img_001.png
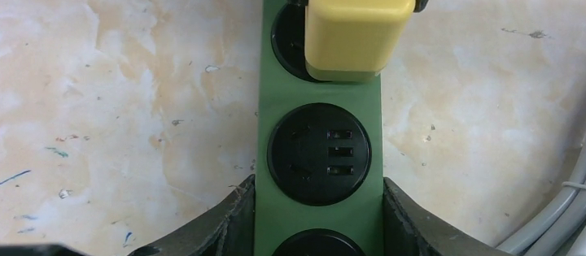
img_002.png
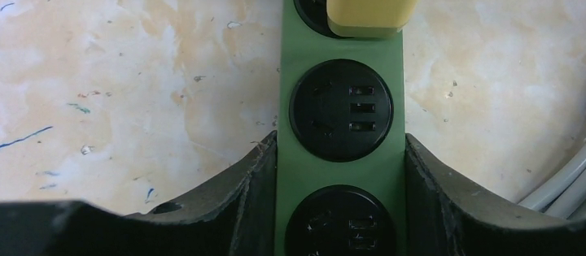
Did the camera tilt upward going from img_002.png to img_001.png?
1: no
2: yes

2

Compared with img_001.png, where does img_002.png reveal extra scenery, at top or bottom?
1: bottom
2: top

1

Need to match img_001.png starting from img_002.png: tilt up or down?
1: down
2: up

2

